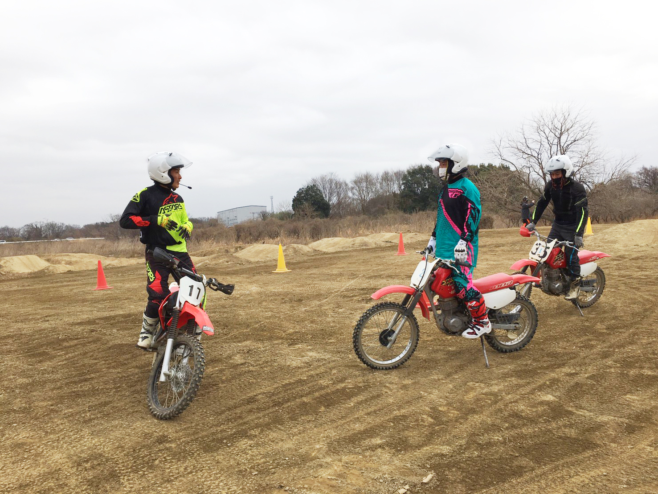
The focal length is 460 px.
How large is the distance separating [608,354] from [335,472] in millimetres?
3916

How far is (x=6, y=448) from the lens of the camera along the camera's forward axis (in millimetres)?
3641

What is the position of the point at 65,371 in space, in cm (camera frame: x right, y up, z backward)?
(-319, -151, -553)

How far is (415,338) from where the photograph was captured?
5219 millimetres

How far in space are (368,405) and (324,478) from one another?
4.01 feet

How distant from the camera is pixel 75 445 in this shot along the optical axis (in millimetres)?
3649

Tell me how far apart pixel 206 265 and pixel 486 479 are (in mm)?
18196

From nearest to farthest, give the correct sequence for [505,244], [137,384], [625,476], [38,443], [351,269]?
[625,476] < [38,443] < [137,384] < [351,269] < [505,244]

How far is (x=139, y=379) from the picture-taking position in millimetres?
5144

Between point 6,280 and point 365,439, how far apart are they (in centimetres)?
2133

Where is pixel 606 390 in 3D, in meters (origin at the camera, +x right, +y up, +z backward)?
(2.61, -1.35, -4.29)

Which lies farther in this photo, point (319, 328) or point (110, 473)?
point (319, 328)

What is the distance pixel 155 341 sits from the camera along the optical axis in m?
4.87

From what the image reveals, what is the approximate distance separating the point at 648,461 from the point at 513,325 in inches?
97.1

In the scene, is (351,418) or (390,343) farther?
(390,343)

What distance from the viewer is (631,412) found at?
382 centimetres

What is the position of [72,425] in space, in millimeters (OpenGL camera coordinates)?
(-2262, -1569, -4018)

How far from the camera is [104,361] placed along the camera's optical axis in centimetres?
588

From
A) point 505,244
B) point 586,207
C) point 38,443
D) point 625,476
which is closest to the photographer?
point 625,476

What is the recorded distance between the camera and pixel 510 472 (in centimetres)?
302

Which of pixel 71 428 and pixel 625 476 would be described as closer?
pixel 625 476

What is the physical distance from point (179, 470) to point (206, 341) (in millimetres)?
3594

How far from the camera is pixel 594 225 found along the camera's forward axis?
24.6m
